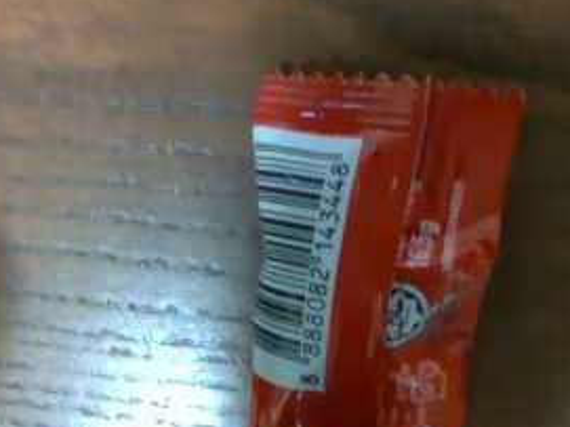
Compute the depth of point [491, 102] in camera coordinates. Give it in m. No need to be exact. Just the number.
0.09
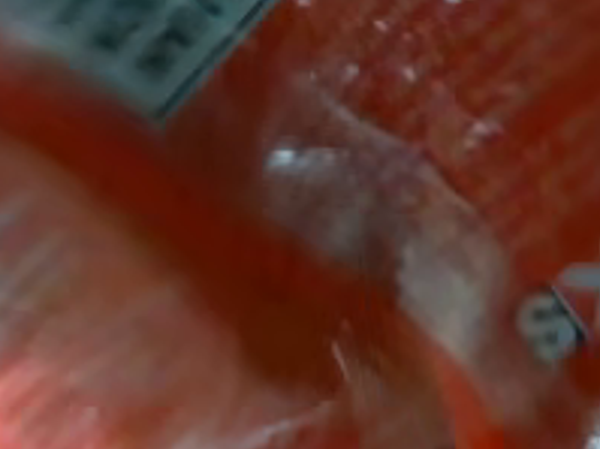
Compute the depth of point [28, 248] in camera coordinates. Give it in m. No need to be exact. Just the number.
0.10
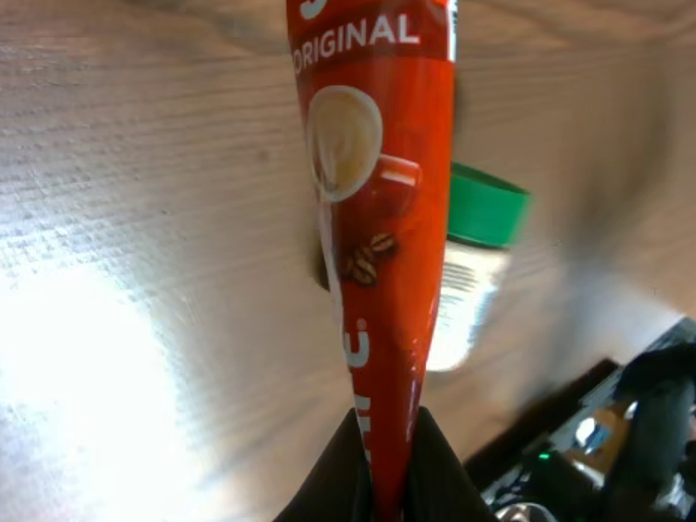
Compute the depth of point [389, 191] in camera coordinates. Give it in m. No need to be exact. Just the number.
0.07
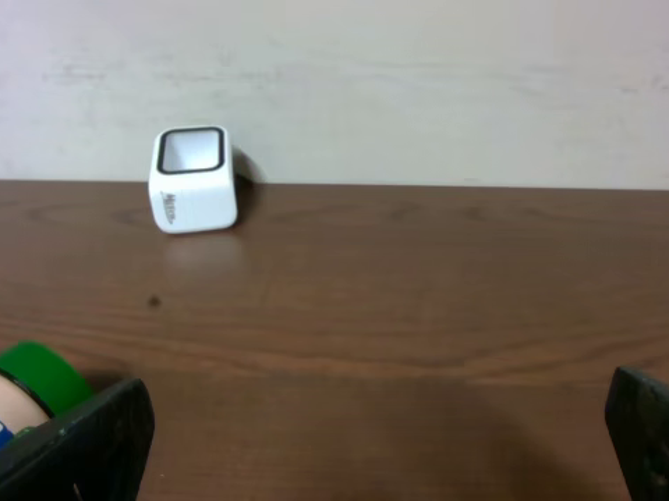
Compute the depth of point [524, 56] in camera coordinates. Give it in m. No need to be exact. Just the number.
0.49
